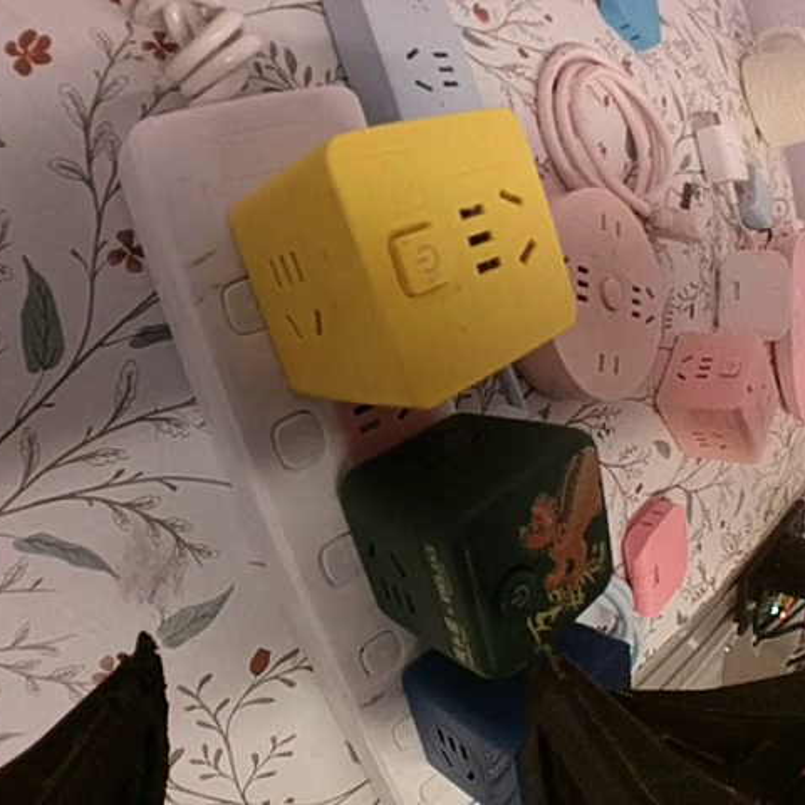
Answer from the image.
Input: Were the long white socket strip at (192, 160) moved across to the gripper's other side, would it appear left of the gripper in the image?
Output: No
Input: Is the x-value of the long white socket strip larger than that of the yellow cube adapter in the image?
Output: No
